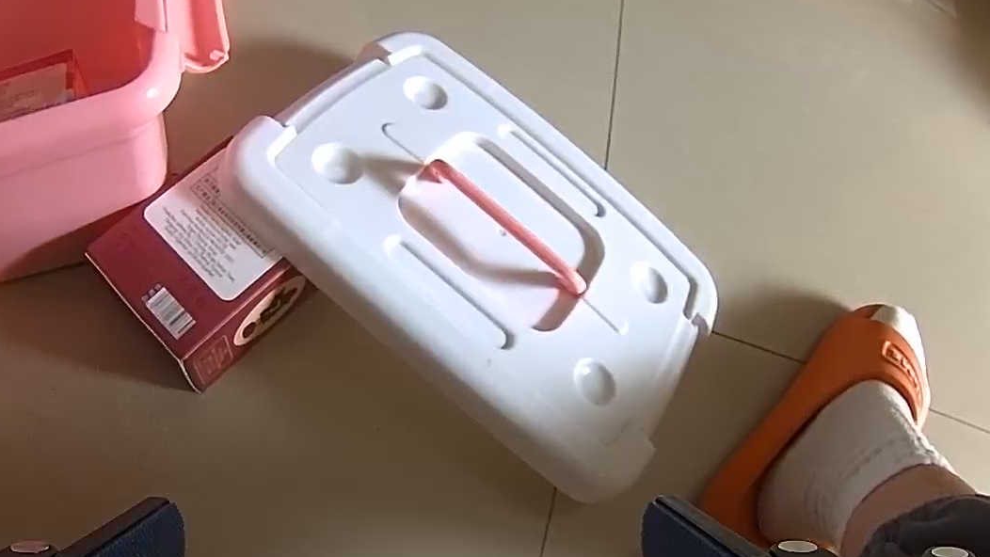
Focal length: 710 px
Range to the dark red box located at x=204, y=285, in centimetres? Estimated at 33.3 centimetres.
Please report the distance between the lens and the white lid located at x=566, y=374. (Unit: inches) Roughly 14.0 inches.
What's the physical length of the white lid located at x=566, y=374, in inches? Around 10.4 inches long.
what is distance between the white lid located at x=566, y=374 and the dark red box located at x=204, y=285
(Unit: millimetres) About 187 millimetres apart.
